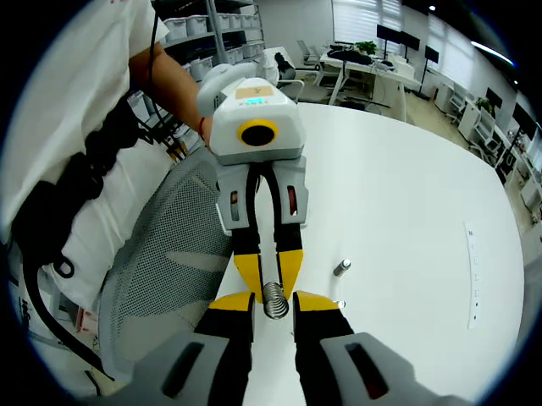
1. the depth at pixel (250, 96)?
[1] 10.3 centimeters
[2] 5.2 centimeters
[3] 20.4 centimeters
[1] 10.3 centimeters
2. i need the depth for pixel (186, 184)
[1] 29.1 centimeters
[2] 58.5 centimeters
[1] 29.1 centimeters
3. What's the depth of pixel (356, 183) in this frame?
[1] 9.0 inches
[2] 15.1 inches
[2] 15.1 inches
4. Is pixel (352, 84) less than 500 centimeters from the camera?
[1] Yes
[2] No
[1] Yes
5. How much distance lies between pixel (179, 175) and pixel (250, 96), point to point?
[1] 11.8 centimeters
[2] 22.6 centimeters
[2] 22.6 centimeters
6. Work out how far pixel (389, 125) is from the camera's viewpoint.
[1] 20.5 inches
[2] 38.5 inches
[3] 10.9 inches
[1] 20.5 inches
